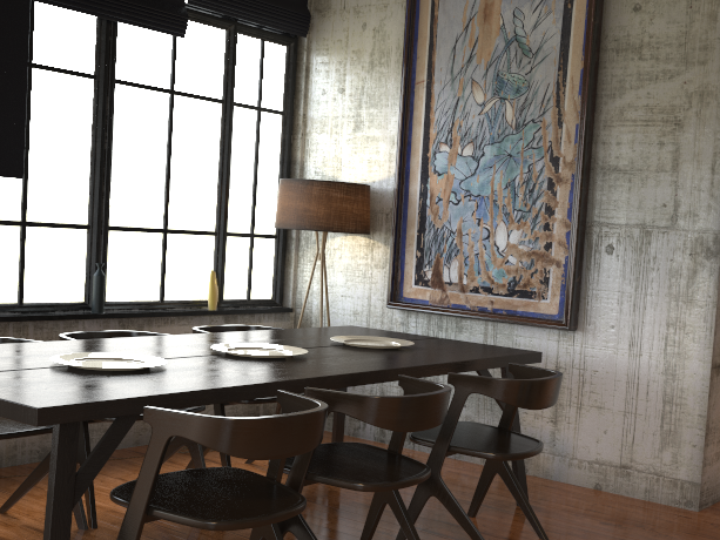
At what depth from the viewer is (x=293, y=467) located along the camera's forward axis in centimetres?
475

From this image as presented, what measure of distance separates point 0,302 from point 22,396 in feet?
10.3

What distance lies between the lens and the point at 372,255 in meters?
8.46

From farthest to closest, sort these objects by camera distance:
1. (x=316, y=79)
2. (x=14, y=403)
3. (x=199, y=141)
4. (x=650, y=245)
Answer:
(x=316, y=79) → (x=199, y=141) → (x=650, y=245) → (x=14, y=403)

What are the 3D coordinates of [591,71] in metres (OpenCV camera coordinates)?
(1.59, -1.37, 7.12)

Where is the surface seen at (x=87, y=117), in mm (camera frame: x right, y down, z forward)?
(-1872, -1045, 7390)

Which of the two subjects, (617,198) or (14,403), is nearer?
(14,403)

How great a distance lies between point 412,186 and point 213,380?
3806 millimetres

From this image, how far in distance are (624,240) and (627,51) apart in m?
1.29

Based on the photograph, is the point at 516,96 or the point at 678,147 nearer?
the point at 678,147

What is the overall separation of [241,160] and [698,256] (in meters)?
3.74

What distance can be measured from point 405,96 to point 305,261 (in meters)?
1.70

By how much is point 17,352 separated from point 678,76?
14.6 ft

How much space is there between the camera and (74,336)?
6.29 m

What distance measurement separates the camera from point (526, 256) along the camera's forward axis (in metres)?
7.49

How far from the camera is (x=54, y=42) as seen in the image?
7.15m

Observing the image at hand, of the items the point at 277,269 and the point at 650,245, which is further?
the point at 277,269

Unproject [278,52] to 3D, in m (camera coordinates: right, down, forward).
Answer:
(-0.66, -1.80, 8.78)

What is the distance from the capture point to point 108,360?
16.7ft

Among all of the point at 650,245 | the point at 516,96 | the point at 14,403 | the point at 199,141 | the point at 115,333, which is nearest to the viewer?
the point at 14,403

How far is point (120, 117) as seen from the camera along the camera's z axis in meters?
7.60

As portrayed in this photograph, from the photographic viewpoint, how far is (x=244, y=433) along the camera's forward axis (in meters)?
3.90

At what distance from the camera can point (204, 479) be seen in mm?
4510
